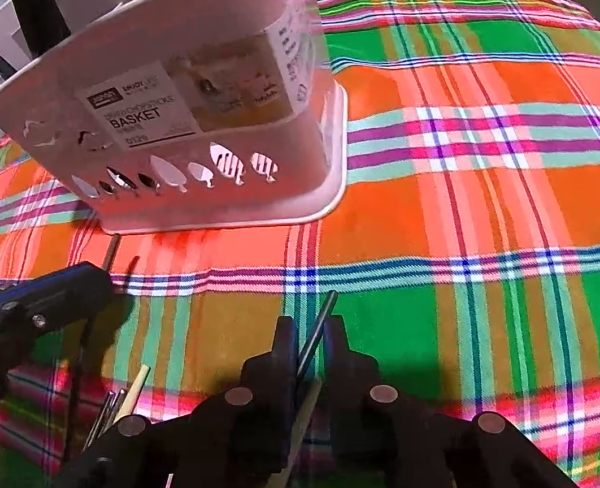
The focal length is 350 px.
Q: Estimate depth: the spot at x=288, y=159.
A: ~0.126 m
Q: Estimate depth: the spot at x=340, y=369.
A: ~0.090 m
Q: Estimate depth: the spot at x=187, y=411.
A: ~0.123 m
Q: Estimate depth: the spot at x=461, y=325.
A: ~0.112 m
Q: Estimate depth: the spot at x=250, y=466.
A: ~0.066 m
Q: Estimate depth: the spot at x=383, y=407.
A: ~0.073 m
